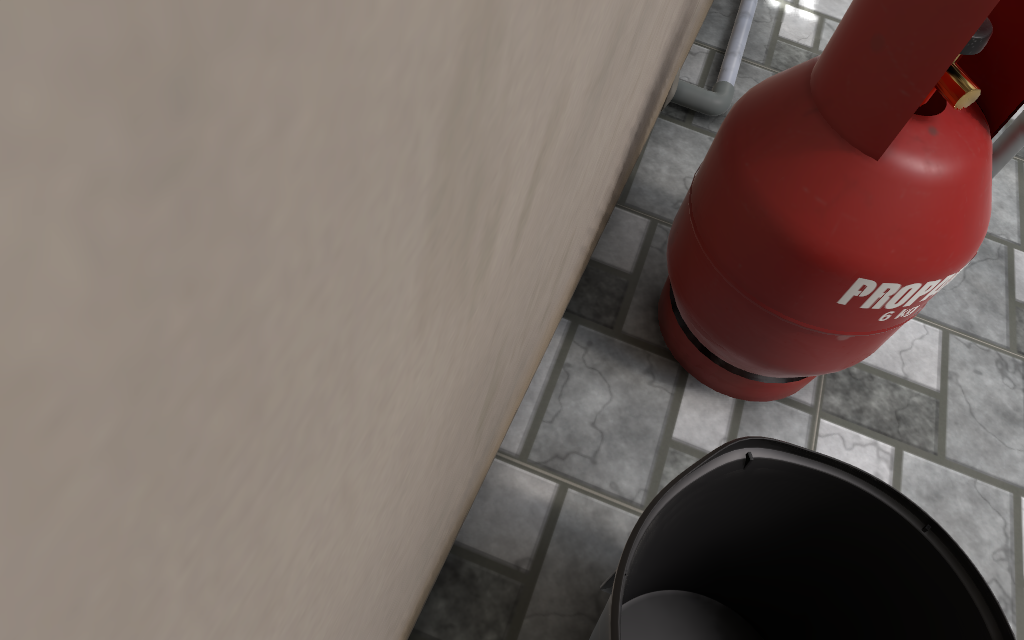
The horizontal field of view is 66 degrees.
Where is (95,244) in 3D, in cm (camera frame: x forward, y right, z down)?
(6.1, -3.2, -0.6)

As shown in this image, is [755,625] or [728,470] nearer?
[728,470]

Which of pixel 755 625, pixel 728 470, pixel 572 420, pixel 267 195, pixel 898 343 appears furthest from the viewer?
pixel 898 343

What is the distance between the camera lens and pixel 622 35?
1.061 feet

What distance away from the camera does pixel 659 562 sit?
69.6cm

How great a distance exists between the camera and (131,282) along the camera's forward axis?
67 millimetres

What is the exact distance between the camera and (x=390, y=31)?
9.7 centimetres

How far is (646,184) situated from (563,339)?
0.290 meters

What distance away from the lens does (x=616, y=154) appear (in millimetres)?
610

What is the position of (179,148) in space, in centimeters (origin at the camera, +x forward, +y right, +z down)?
(6.6, -2.8, -1.4)

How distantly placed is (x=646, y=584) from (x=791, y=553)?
14.1cm

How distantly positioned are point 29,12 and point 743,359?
0.811m

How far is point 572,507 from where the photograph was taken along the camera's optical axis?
80.3 cm

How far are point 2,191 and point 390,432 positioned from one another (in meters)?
0.163

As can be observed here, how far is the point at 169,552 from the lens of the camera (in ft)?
0.329

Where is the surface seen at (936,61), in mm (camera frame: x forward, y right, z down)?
(554, 301, -183)

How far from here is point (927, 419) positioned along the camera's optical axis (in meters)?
0.931

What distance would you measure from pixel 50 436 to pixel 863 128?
0.659 metres

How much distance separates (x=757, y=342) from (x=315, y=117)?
739mm

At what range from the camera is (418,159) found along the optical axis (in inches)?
5.12

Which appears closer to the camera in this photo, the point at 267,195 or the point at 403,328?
the point at 267,195

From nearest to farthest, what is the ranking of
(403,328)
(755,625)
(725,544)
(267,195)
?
(267,195) → (403,328) → (725,544) → (755,625)

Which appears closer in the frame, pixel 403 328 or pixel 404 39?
pixel 404 39
